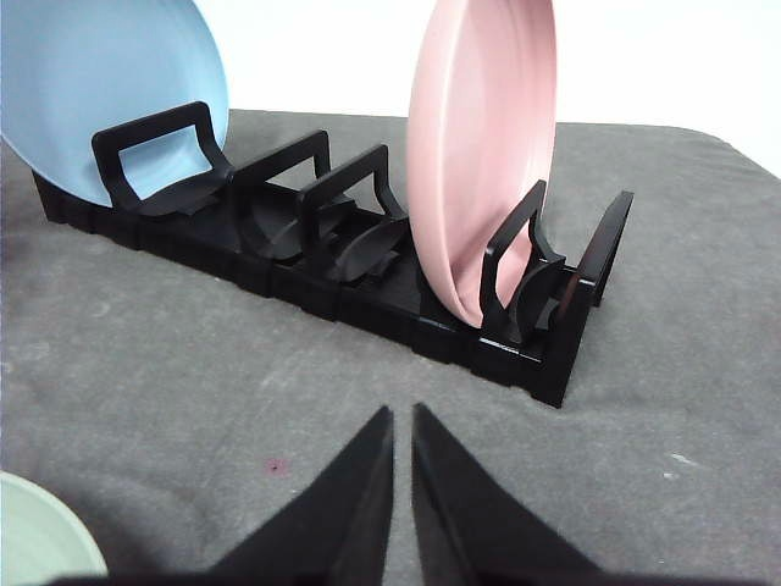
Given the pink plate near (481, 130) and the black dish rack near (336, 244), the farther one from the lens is the black dish rack.
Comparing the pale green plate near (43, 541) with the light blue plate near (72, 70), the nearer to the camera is the pale green plate.
